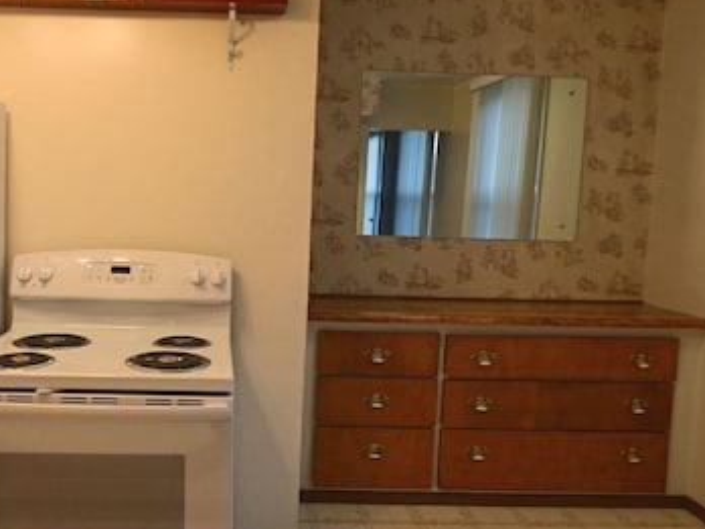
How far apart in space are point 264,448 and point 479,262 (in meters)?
1.56

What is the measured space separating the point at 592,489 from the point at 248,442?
1.64 meters

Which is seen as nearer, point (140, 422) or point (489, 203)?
point (140, 422)

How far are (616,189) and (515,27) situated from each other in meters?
0.97

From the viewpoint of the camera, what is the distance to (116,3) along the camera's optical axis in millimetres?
2057

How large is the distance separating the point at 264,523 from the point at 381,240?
1.49 m

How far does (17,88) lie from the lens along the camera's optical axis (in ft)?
6.82

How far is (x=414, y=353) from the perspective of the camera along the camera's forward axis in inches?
110

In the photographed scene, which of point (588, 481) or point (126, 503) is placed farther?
point (588, 481)

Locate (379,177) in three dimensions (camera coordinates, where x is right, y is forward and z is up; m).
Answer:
(0.12, 3.20, 0.44)

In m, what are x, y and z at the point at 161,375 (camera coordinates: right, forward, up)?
(-0.52, 1.63, -0.30)

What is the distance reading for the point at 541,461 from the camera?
9.76ft

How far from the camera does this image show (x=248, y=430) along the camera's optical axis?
2.33 m

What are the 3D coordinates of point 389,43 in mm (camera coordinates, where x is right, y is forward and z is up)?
(171, 3155, 1103)

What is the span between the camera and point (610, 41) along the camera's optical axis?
11.0ft

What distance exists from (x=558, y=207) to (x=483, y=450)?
1.29 meters

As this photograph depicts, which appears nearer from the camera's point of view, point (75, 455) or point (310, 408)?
point (75, 455)

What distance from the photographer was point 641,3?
337 centimetres

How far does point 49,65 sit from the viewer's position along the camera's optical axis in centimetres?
210

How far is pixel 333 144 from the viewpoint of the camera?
10.3 feet

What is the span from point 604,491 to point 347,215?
170 centimetres

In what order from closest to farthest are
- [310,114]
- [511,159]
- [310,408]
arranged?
[310,114]
[310,408]
[511,159]

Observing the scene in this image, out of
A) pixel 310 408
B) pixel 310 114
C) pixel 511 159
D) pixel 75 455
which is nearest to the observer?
pixel 75 455
